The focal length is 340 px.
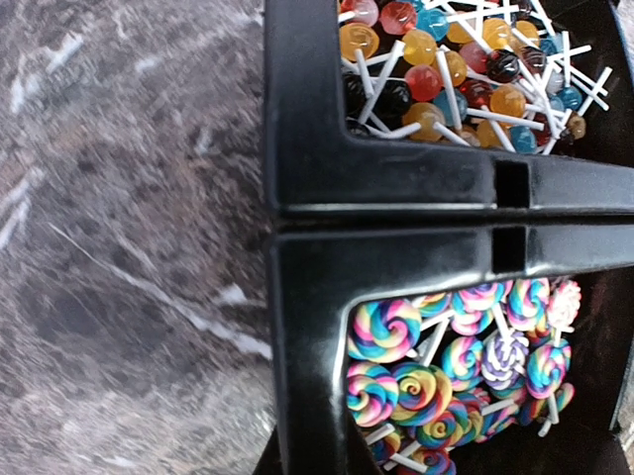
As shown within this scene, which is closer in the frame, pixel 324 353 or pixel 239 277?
pixel 324 353

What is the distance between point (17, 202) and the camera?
10.2cm

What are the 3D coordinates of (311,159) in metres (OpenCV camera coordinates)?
(0.000, -0.011, 0.047)

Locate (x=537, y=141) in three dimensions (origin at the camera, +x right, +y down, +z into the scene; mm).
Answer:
(91, -39, 110)

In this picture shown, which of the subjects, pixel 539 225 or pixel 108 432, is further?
pixel 108 432

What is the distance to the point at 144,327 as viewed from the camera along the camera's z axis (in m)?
0.114

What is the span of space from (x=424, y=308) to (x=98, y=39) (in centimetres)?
16.3

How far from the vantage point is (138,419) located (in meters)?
0.115

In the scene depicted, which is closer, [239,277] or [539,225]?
[539,225]

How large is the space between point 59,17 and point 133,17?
39 mm

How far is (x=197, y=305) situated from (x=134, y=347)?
0.032 m

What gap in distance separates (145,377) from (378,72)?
141mm

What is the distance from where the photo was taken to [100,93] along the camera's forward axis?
105 mm

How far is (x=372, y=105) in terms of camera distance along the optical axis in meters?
0.104

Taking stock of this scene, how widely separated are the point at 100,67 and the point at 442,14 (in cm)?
13.6

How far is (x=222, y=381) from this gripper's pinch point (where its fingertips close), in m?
0.044

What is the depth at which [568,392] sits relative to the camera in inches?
4.68

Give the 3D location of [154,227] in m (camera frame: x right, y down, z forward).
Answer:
(-0.055, -0.004, 0.112)

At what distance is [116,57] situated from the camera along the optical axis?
10.5cm

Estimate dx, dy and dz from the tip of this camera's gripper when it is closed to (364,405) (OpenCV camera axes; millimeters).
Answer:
(16, 2, 13)

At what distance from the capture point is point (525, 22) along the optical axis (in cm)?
11.2

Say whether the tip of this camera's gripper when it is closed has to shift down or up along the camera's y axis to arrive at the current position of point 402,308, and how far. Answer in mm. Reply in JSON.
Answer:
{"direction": "up", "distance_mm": 31}

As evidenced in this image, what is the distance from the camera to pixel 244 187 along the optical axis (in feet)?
0.379

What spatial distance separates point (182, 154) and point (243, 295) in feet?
0.178

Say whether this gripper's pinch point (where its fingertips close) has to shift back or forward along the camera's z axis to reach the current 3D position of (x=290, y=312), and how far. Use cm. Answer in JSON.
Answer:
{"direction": "back", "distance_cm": 4.2}
